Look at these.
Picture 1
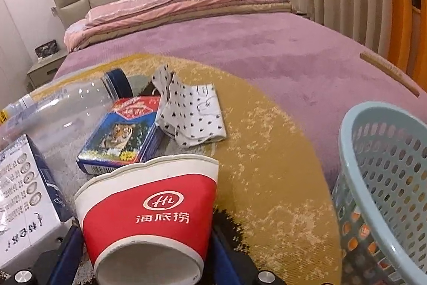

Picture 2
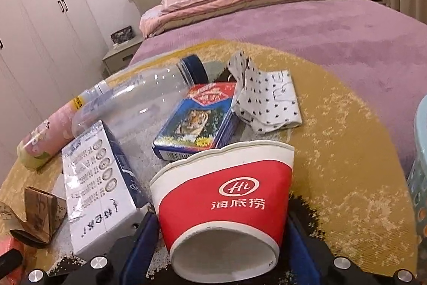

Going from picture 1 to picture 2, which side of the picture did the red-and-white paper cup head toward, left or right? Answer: right
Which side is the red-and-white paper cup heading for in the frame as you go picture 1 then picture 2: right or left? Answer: right
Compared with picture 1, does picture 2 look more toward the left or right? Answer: left
